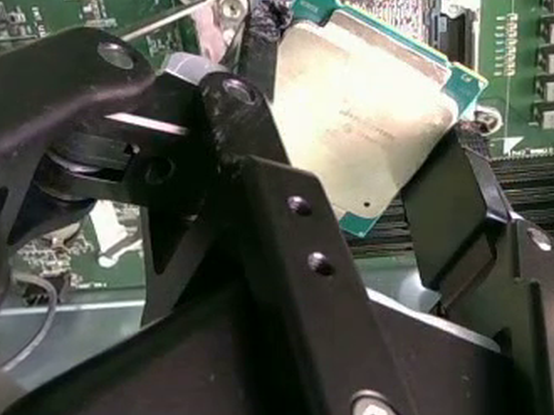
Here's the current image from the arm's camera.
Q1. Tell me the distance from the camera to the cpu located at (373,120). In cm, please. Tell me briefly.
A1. It's roughly 14.3 centimetres from the lens.

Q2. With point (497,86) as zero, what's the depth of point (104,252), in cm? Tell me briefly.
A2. That's about 4.6 centimetres.

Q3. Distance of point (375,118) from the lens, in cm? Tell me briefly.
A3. Maybe 14.3 centimetres.

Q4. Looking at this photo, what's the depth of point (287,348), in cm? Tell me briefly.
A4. Its depth is about 7.2 centimetres.

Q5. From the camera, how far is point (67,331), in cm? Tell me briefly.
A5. Approximately 26.3 centimetres.

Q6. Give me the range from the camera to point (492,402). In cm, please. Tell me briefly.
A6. Depth: 8.6 centimetres.

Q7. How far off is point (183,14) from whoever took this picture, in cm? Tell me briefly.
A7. Roughly 20.1 centimetres from the viewpoint.

